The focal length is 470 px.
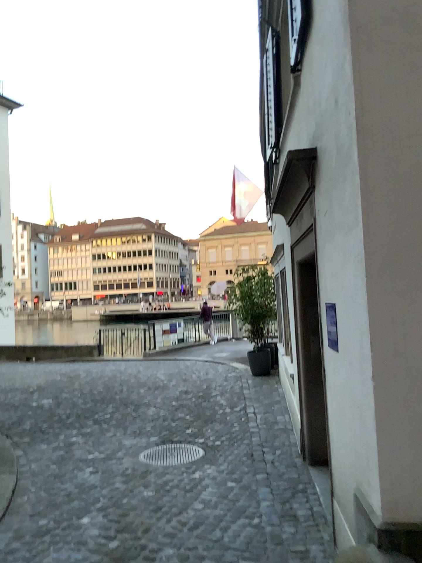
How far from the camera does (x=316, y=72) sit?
2.83m

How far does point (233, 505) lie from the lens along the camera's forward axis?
12.3 ft

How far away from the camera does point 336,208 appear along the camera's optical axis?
95.1 inches

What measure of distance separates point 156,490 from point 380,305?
2.95 meters

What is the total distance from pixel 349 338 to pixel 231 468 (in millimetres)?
2722

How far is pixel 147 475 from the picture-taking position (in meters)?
4.34

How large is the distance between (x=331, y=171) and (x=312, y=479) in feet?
9.71

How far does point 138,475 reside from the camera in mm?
4336

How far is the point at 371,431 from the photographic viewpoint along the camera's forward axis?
2.14m

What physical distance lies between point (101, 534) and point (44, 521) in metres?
0.50

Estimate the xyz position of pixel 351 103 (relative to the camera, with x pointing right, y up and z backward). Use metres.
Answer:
(0.61, 0.74, -2.02)

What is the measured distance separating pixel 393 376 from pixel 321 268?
3.75 ft

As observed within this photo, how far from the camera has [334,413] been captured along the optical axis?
8.30 feet

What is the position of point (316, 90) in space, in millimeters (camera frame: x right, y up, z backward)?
(651, 1132, -2861)

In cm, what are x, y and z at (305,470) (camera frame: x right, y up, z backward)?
(91, -185, -444)

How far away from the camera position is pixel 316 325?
4.35 m

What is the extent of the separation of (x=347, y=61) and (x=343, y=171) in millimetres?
482

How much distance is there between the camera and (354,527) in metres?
2.22
